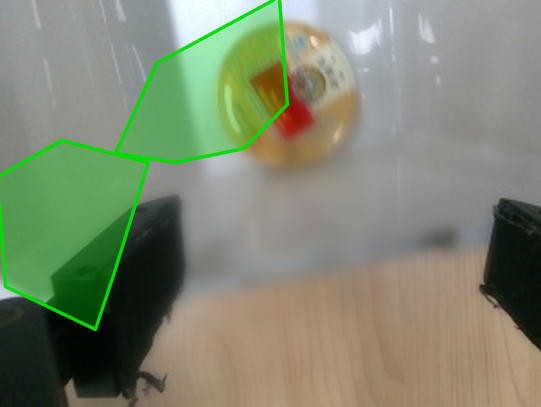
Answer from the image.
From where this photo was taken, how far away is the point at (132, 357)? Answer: 0.073 m.
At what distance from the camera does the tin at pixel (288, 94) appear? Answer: 0.186 m.
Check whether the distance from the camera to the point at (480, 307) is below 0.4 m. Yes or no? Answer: Yes.
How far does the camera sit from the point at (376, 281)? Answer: 0.253 m.
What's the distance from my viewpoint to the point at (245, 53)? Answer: 0.181 m.
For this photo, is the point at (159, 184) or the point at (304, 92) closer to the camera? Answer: The point at (304, 92).
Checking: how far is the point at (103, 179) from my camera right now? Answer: 0.222 m.
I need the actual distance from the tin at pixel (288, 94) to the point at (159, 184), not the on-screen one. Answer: 0.092 m.
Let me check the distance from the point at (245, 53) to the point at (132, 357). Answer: 0.146 m.
